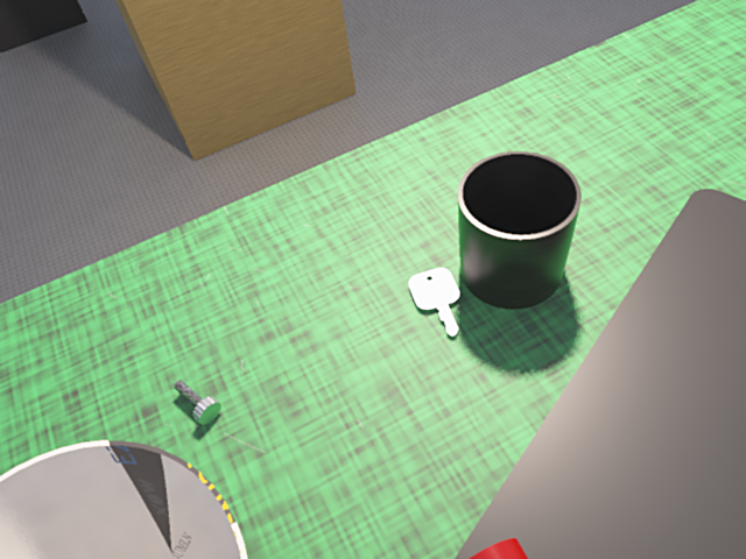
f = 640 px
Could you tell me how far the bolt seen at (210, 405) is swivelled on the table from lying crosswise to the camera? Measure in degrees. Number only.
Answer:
41
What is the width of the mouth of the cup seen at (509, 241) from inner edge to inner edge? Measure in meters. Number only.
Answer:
0.06
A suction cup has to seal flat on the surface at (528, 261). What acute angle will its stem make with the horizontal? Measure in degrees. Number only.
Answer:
1
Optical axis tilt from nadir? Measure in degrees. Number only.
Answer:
37
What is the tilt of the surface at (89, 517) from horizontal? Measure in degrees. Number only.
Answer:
61
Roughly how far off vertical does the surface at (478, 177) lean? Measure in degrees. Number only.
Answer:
0
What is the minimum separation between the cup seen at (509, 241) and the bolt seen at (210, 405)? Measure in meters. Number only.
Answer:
0.15
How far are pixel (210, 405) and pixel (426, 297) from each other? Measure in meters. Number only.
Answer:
0.13
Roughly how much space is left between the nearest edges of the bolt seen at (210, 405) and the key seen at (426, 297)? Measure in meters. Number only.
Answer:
0.12
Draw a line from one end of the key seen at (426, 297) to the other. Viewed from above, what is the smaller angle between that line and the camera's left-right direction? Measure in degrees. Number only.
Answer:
74
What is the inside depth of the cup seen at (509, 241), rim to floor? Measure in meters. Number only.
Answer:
0.06
